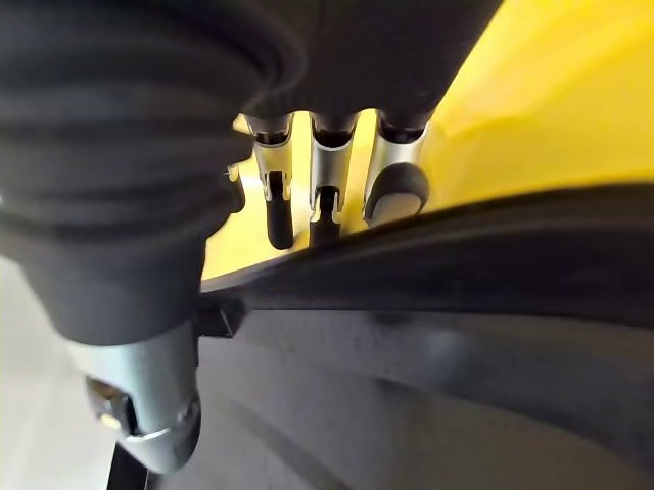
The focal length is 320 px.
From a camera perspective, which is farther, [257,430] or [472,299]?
[257,430]

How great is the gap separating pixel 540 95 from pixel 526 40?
27 millimetres

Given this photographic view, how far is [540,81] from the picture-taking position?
0.129 m

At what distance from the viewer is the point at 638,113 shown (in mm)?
108

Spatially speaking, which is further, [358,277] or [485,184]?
[485,184]

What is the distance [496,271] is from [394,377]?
4.1 cm

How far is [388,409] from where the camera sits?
3.64 inches

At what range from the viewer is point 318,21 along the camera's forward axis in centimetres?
5.2

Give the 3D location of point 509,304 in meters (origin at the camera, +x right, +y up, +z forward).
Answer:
(0.039, -0.009, 0.064)

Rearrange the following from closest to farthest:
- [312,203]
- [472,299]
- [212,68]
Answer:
1. [212,68]
2. [472,299]
3. [312,203]

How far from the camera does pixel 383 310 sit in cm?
8.7

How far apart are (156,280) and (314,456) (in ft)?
0.313

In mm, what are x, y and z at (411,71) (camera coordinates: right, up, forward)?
(21, 40, 69)

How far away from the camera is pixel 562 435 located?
0.062m

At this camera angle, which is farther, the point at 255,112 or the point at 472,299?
the point at 255,112

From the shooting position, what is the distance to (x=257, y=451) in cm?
13.9

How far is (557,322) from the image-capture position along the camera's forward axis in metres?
0.061

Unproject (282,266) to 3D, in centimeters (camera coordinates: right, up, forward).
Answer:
(-0.8, -0.2, 9.3)

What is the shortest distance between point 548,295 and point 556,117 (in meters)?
0.102

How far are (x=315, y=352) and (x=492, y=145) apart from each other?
4.42 inches

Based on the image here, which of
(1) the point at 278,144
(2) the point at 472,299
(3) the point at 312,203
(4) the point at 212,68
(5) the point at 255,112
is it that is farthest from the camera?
(3) the point at 312,203

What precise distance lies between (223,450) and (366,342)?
0.112 m

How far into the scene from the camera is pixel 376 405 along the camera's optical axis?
96 millimetres
